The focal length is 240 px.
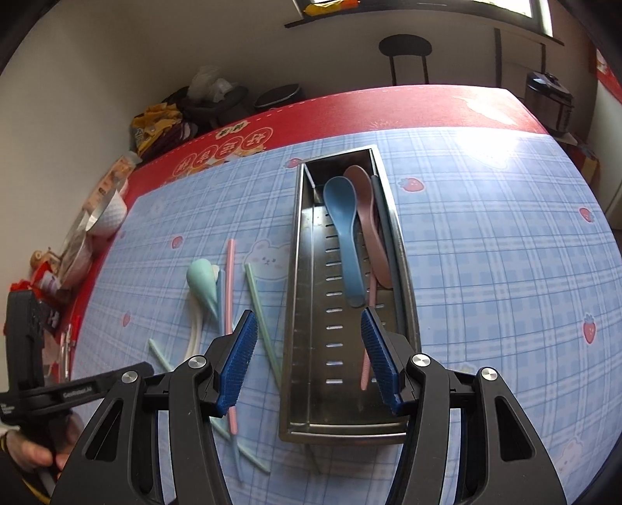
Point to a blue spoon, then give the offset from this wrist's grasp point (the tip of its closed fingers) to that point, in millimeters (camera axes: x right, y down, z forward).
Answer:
(344,229), offset (36, -64, 101)

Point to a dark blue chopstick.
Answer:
(389, 241)

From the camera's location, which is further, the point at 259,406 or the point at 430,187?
the point at 430,187

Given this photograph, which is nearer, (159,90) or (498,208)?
(498,208)

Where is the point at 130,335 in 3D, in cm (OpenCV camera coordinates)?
(-27.0, 11.9, 28.2)

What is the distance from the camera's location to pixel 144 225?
1.408 feet

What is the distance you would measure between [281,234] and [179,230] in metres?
0.205

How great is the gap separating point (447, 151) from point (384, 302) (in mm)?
229

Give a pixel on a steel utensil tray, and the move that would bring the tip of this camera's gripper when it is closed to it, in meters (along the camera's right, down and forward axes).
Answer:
(311, 249), offset (0.004, -0.046, 0.115)

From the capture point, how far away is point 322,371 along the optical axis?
18.4 cm

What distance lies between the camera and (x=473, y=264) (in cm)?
18.3

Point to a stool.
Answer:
(406, 51)

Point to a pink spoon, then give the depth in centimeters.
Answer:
(367, 218), 22.3 centimeters

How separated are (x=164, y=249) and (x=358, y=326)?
32.9 centimetres

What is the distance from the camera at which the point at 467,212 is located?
21.0cm

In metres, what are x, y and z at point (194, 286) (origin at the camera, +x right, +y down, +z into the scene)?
(-0.124, 0.032, 0.247)

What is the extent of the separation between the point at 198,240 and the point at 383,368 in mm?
316

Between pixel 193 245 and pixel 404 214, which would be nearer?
pixel 404 214

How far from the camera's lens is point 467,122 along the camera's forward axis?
0.280 meters

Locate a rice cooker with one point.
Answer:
[548,97]

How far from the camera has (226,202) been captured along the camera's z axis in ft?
1.150

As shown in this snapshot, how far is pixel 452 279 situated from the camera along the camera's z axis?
0.184 metres

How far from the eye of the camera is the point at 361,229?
0.233 metres
